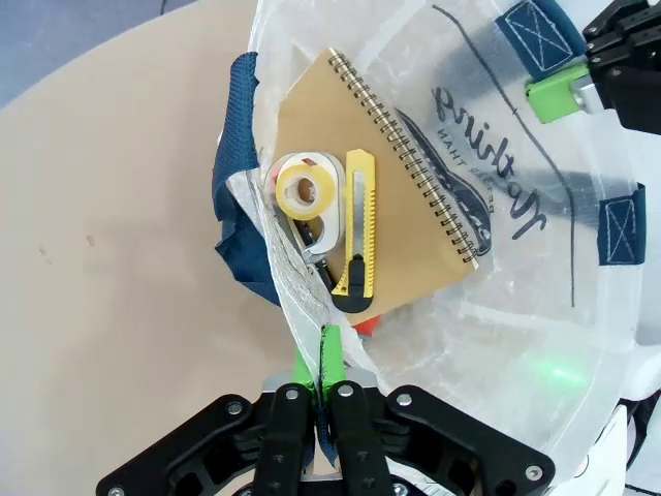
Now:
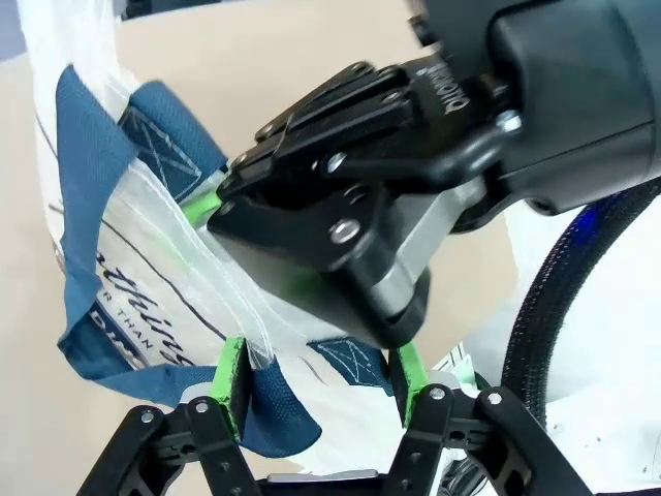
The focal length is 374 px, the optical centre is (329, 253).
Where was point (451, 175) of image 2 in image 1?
moved
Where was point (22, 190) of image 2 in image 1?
[171, 148]
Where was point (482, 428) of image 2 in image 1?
on the gripper
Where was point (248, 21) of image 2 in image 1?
out of view
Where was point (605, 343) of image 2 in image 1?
out of view
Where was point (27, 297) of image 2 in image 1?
[185, 252]
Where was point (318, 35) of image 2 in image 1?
out of view
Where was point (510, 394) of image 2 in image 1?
on the gripper
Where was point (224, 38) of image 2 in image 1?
out of view
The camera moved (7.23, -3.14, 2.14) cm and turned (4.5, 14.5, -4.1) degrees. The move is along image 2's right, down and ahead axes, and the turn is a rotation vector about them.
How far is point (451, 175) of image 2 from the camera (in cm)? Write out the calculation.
In image 1: it moved, so can't triangulate
Depth ≈ 6.8 cm
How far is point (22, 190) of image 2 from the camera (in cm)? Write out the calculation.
In image 1: (171, 148)
Lens distortion: too large to triangulate
Depth ≈ 27.5 cm
